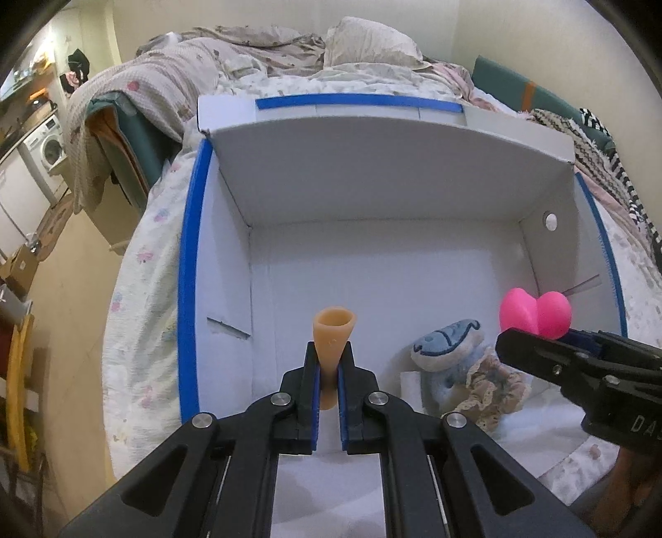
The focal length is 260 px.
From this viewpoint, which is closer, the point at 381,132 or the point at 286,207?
the point at 381,132

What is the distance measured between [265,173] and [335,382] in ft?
0.491

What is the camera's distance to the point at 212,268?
138 mm

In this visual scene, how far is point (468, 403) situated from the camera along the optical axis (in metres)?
0.145

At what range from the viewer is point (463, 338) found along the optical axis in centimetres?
17.6

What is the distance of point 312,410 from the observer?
0.076 meters

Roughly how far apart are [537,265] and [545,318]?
192mm

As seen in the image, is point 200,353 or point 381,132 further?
point 381,132

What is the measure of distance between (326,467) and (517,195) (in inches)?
12.69

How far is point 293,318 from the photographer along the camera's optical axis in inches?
8.65

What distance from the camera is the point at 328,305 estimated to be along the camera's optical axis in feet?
0.734

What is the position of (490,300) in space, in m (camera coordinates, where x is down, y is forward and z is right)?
(0.020, 0.228, 0.170)

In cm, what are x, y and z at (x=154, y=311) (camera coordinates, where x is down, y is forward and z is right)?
(3.3, 23.0, -18.9)

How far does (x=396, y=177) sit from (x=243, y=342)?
7.10 inches

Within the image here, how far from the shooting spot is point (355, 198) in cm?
21.5

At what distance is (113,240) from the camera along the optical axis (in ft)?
2.341

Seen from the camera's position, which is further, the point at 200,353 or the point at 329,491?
the point at 329,491
